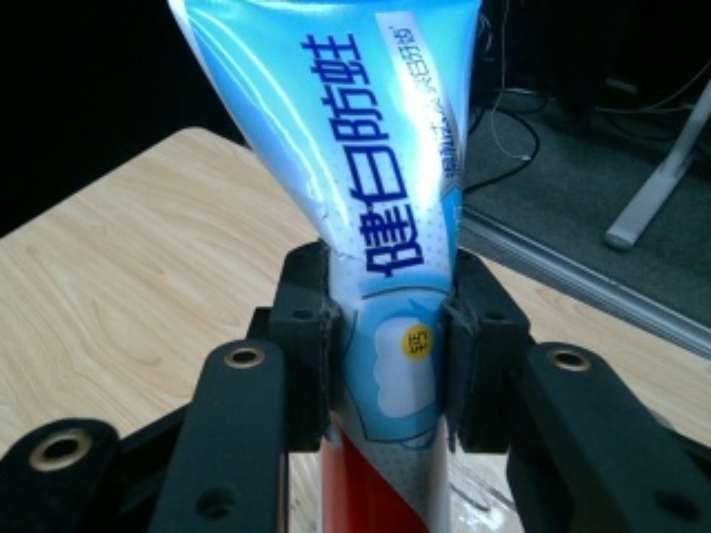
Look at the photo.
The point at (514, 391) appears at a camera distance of 3 in.
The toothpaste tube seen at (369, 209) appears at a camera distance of 3 in.
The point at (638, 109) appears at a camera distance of 63 in.
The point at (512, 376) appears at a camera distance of 3 in.
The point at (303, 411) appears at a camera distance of 3 in.
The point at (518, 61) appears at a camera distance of 69 in.
